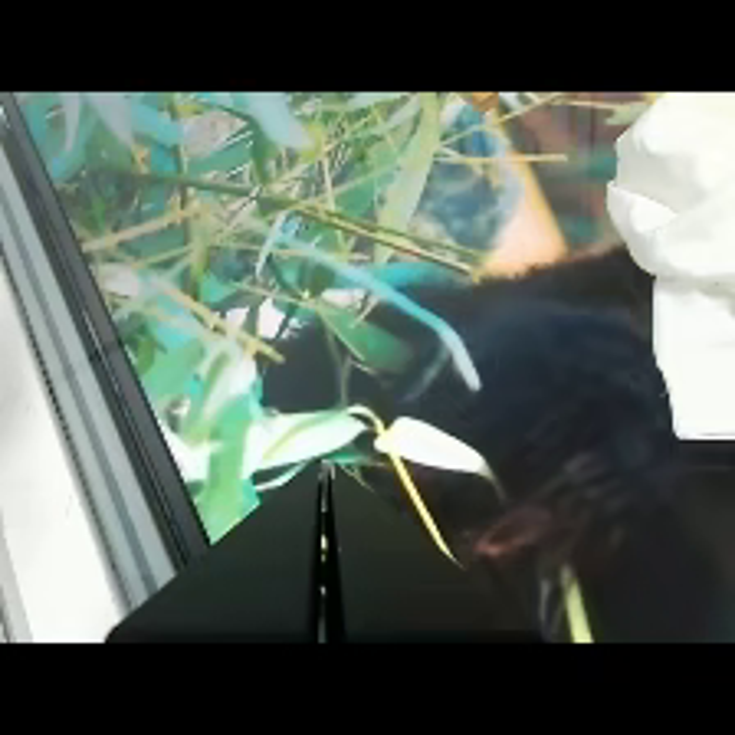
Query: What is the true 3D distance from the spot at pixel [287, 398] to the spot at pixel [221, 323] in cm? Return JSON.
Result: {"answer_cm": 9.9}
Query: What is the true 3D distance from the spot at pixel [418, 300] to the spot at pixel [431, 237] in cm? Return JSON.
Result: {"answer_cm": 5.9}
Query: What is the true 3D distance from the spot at pixel [372, 267] to the spot at pixel [543, 231] in cm? Return JSON.
Result: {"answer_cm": 13.1}
